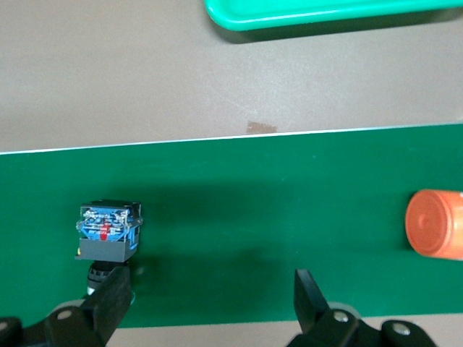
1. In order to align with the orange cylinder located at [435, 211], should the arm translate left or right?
Right
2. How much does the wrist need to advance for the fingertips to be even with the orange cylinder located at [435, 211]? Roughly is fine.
0.02 m
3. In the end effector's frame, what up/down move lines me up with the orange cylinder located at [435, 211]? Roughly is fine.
Up 0.03 m
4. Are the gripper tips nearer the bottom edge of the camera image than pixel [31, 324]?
No
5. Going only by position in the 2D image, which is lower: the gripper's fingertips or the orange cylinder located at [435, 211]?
The gripper's fingertips
